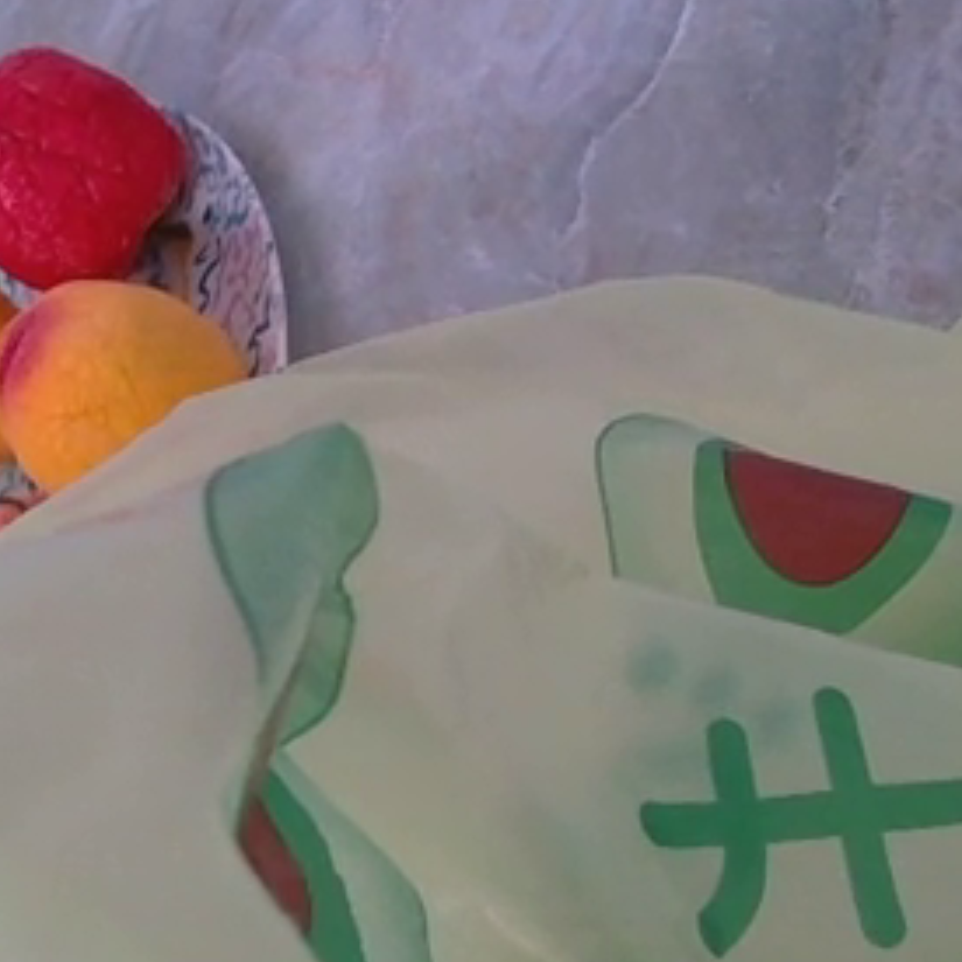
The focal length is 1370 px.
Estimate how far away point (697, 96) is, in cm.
31.5
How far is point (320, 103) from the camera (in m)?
0.40
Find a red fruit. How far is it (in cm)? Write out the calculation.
Pixel: (61, 166)
Endpoints: (11, 271), (109, 74)
Apparent span = sqrt((109 - 11)**2 + (271 - 74)**2) = 220 px
Actual span ~ 6.1 cm
Distance from the camera = focal length * actual span / apparent span = 1370 * 6.1 / 220 = 38.0 cm
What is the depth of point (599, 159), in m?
0.33
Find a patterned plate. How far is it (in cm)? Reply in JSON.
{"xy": [208, 253], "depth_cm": 40.0}
